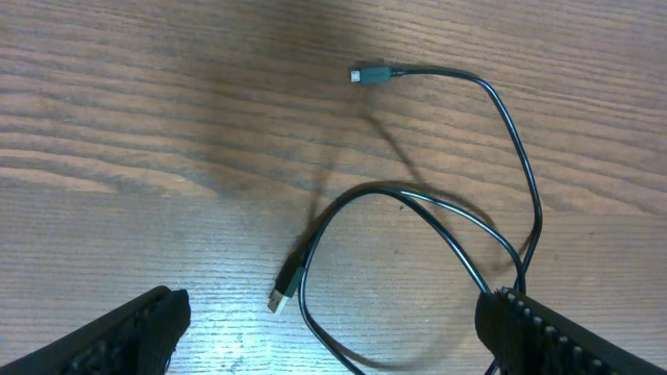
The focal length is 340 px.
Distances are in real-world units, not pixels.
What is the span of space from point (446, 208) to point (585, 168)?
0.415 feet

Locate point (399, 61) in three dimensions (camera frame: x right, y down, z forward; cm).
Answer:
(4.5, -9.0, 24.1)

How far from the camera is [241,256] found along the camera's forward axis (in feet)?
0.717

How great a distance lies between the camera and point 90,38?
0.203 meters

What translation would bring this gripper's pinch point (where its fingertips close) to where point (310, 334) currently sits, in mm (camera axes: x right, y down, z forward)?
(-16, 65, 132)

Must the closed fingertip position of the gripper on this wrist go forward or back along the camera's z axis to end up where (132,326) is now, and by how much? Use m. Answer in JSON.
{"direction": "back", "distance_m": 0.017}

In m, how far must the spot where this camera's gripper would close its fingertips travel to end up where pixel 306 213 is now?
0.134

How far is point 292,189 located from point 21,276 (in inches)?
6.50

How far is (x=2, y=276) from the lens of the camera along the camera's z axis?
7.61 inches

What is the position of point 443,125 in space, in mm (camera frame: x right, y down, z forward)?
(78, -46, 247)

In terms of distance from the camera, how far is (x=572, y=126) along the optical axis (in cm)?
26.8

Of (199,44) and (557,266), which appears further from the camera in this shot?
(557,266)

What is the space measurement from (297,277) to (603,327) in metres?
0.255

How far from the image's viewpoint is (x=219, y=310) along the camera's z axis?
0.216 meters

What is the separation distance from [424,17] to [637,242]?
255 mm

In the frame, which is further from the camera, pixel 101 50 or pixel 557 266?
pixel 557 266

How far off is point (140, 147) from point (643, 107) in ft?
1.278

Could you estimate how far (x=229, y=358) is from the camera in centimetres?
21.7

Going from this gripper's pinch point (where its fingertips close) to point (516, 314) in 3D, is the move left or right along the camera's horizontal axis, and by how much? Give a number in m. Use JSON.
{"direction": "right", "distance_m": 0.047}

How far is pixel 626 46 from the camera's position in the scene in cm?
28.0

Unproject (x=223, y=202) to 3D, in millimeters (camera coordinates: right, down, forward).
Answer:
(-72, 9, 217)

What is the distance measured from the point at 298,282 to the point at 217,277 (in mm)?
52

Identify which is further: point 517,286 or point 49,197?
point 517,286

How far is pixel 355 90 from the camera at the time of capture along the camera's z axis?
0.235m

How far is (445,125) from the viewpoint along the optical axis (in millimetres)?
247
